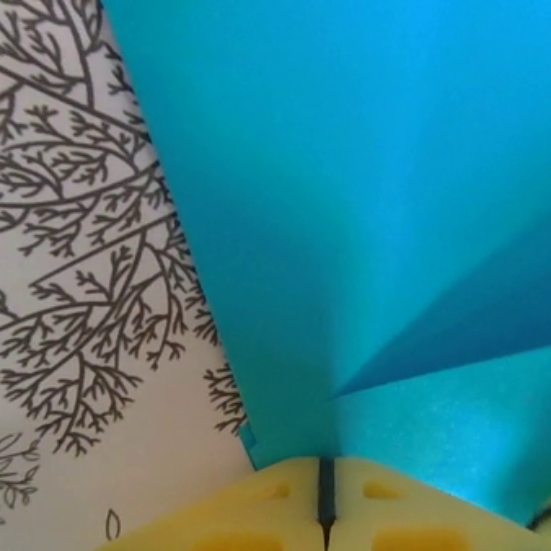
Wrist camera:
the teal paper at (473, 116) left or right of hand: Right.
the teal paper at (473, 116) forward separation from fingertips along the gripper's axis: 0.6 in.
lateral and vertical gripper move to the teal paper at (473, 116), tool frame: Right 0.8 in, up 2.0 in.
